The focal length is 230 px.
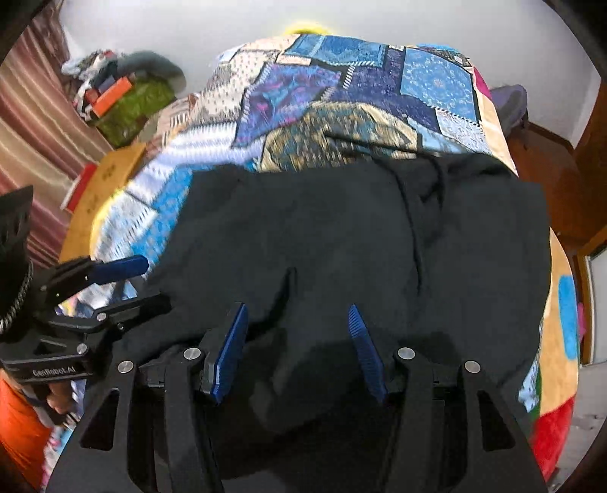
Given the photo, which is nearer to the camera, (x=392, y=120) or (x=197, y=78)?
(x=392, y=120)

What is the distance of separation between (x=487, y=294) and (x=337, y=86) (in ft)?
1.579

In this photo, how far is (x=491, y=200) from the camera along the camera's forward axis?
15.3 cm

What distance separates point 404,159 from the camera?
0.202m

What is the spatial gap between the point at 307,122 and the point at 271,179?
0.106 metres

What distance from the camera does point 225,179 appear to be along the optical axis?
33.1 centimetres

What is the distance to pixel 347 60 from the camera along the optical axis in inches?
16.36

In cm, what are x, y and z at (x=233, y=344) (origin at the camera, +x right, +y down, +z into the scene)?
(-2.5, 3.7, 8.6)

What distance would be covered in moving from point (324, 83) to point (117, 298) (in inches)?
23.98

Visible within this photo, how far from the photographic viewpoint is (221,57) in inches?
18.06

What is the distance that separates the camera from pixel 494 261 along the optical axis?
0.133 metres

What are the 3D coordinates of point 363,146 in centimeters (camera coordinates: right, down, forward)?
(7.9, -12.3, 24.8)

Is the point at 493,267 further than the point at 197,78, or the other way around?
the point at 197,78

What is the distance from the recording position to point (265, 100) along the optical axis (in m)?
0.401

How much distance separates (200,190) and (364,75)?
0.430 meters

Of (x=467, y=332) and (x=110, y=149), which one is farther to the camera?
(x=110, y=149)

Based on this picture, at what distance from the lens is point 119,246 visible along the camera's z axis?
1.227ft
